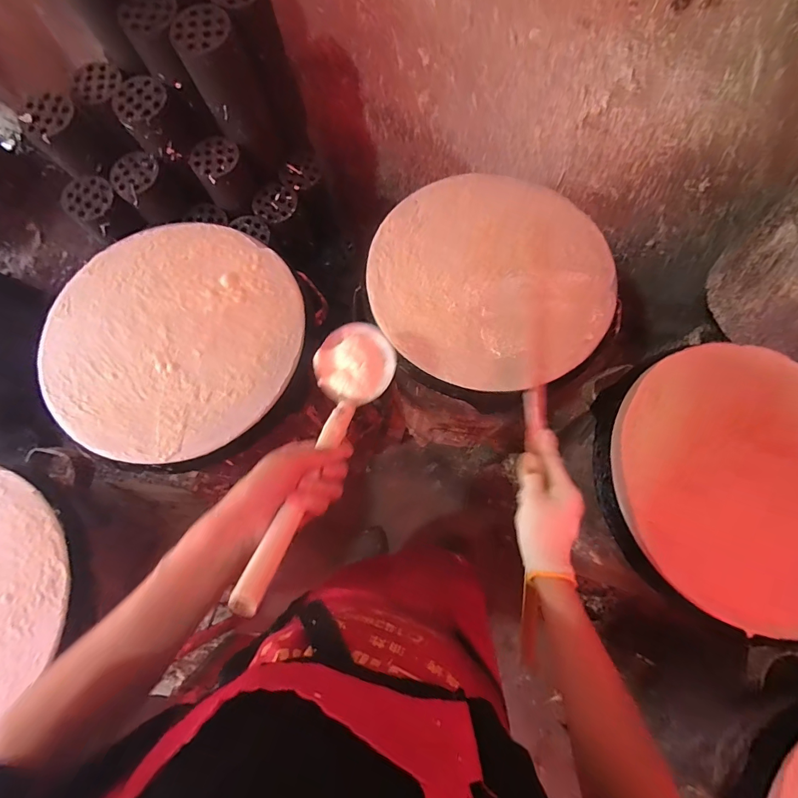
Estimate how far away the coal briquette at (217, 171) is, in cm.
82.5
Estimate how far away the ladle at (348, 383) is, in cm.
39.7
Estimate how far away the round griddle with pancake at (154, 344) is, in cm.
58.5
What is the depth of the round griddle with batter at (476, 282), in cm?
61.3
